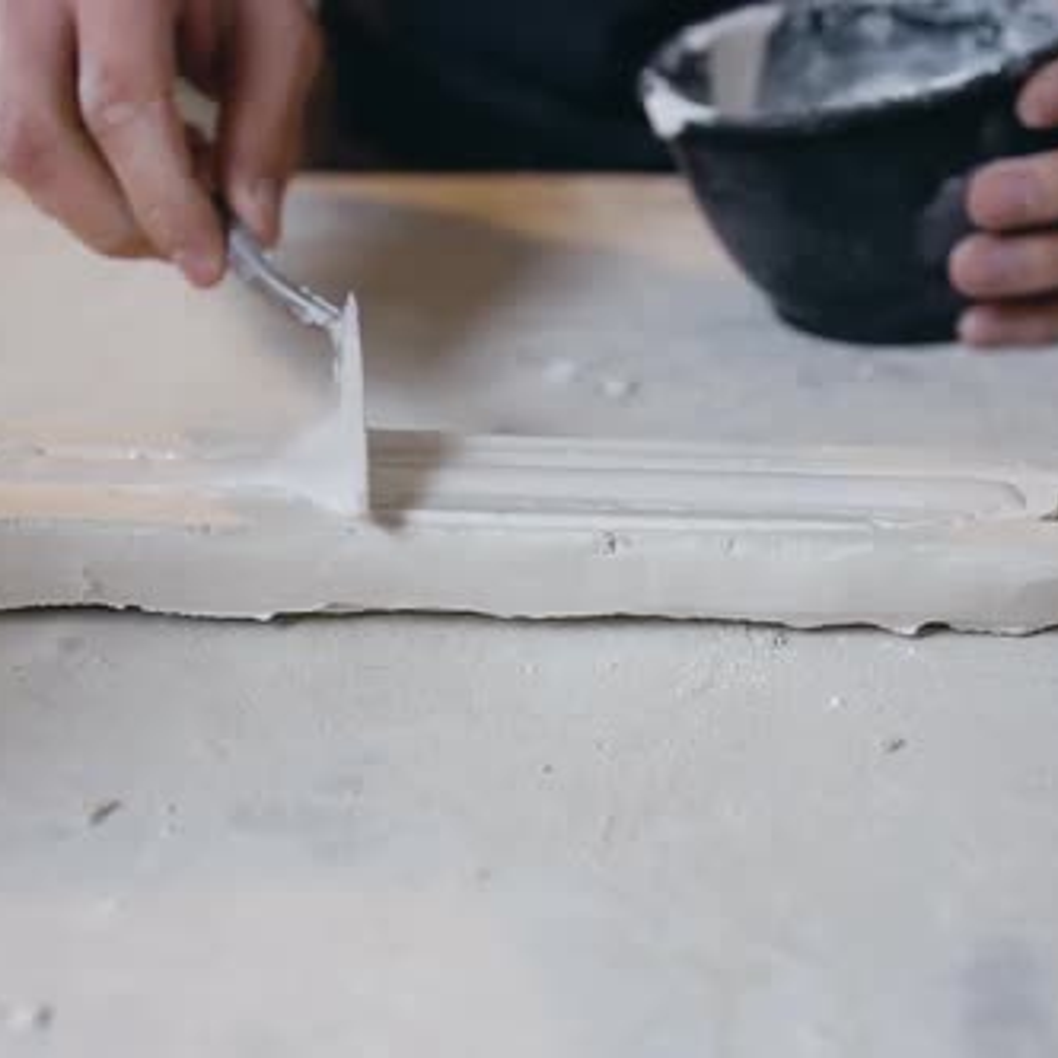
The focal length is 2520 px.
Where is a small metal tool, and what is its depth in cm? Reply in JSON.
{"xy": [348, 377], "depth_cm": 72.1}
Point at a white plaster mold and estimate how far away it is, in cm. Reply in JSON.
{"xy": [473, 536], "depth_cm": 70.5}
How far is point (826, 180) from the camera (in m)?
0.832
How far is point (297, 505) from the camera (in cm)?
71.3
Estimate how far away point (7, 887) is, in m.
0.631
